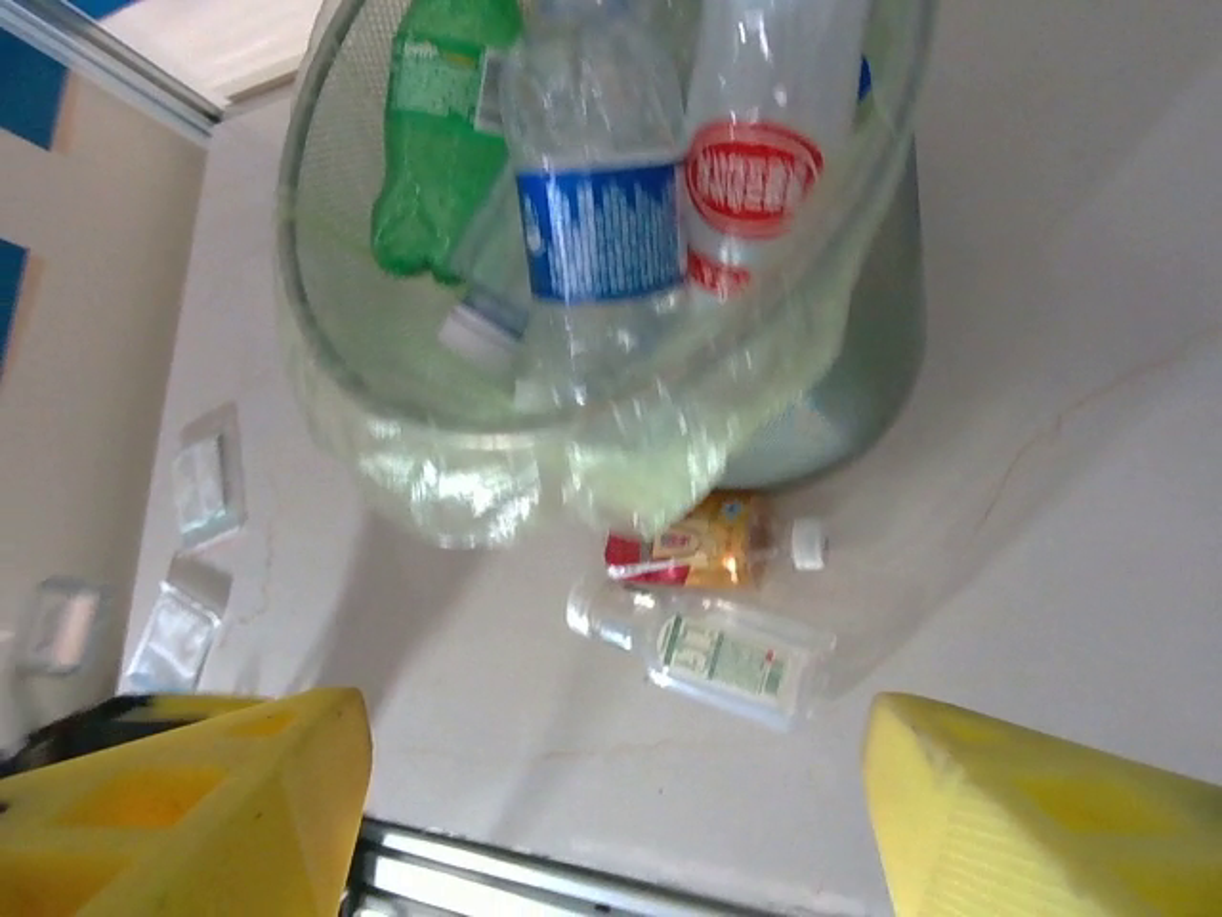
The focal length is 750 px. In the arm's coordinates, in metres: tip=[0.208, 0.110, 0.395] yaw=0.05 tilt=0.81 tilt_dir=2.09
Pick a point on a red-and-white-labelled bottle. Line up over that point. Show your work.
Red-and-white-labelled bottle: at (755, 172)
Spot straight below the gripper: (904, 659)
Gap right in the image ≈ -0.008 m
Gap up in the image ≈ 0.154 m
Image right, in the arm's axes = (cos(yaw), sin(yaw)) = (cos(0.05), sin(0.05)) = (0.999, 0.050)
Image up, in the arm's axes = (-sin(yaw), cos(yaw)) = (-0.050, 0.999)
Move = gap right × image right + gap up × image up = -0.008 × (0.999, 0.050) + 0.154 × (-0.050, 0.999) = (-0.016, 0.153) m
Target = tip + move = (0.208, 0.110) + (-0.016, 0.153) = (0.192, 0.263) m
Length of the move = √((-0.016)² + 0.153²) = 0.154 m
Lined up already (within 0.02 m)? 0.154 ≥ 0.02, so no
